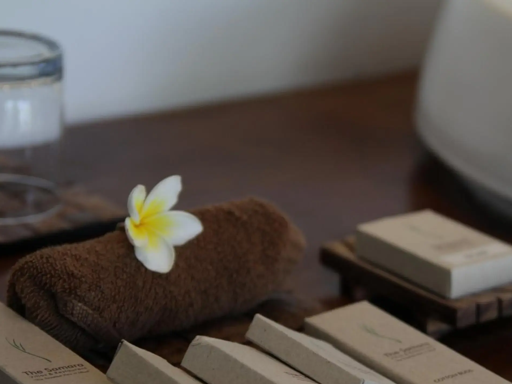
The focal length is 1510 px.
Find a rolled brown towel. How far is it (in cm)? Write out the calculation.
Position in the image: (152, 299)
Opposite edges: (14, 309), (302, 244)
Size in the image = sqrt((302 - 14)^2 + (309 - 244)^2) = 295 px
Real size: about 13.0 cm
Depth = focal length * real size / size in the image = 1510 * 13.0 / 295 = 66.5 cm
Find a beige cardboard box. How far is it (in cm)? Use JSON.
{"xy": [414, 362], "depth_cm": 64.5}
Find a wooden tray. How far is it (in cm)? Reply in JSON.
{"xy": [435, 304], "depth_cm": 70.9}
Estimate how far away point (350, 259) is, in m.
0.75
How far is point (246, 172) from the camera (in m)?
0.91
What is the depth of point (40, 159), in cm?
84.5
